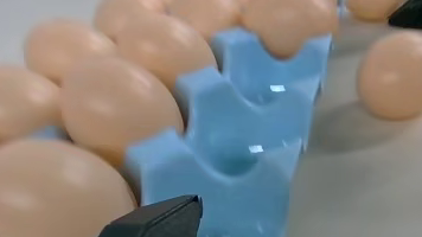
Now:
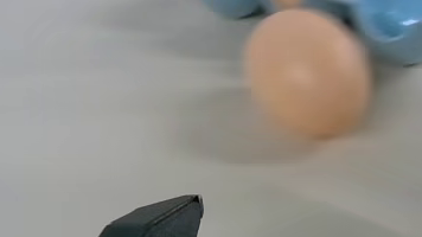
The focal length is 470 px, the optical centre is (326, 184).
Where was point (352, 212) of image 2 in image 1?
out of view
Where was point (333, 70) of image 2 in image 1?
out of view
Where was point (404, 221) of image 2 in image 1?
out of view
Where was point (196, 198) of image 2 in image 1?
on the gripper
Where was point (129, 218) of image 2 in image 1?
on the gripper
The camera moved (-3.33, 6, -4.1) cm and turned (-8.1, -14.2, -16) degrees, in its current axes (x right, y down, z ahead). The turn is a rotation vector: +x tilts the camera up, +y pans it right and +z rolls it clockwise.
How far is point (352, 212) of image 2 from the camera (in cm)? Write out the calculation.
Match in image 1: out of view, so can't triangulate
Estimated depth: about 14.6 cm
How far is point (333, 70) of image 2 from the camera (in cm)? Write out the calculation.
Match in image 1: out of view, so can't triangulate
Estimated depth: about 15.1 cm
